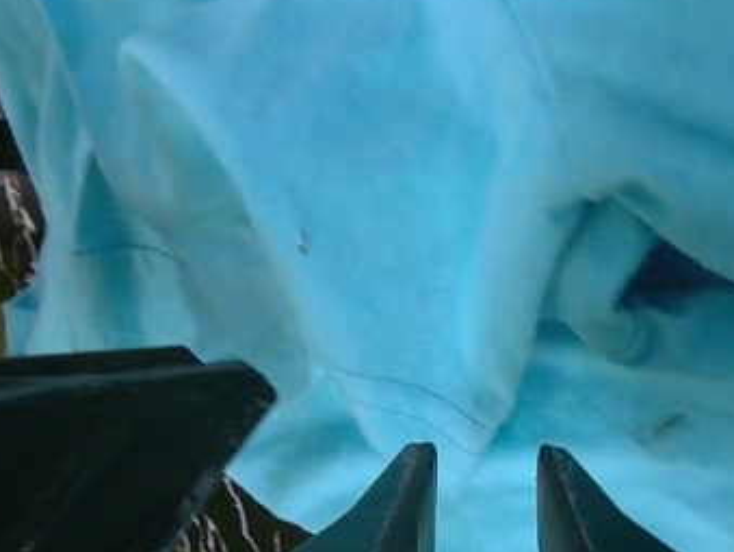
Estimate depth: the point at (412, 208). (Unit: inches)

6.2 inches.

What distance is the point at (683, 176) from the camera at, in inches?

4.6 inches.

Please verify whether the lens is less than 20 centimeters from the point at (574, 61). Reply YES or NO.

YES.

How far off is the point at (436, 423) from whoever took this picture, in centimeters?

16.9 centimeters.

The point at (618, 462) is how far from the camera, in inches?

6.3 inches.

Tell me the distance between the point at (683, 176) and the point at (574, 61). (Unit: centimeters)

2.5 centimeters.

